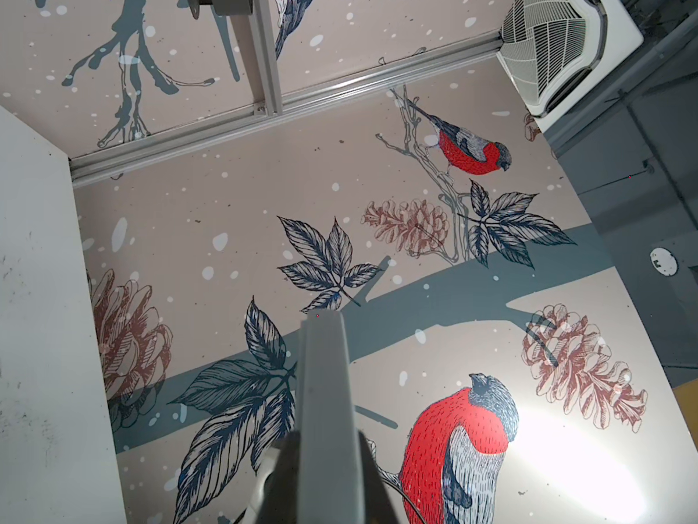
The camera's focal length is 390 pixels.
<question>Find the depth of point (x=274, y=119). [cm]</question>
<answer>80.0 cm.</answer>
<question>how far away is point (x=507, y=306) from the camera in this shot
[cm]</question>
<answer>76.2 cm.</answer>
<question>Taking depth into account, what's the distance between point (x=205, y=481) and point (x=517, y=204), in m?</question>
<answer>0.745 m.</answer>
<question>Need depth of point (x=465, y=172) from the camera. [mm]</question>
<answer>810 mm.</answer>
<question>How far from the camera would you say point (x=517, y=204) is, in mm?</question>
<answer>799 mm.</answer>
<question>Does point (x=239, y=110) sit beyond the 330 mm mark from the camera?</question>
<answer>Yes.</answer>
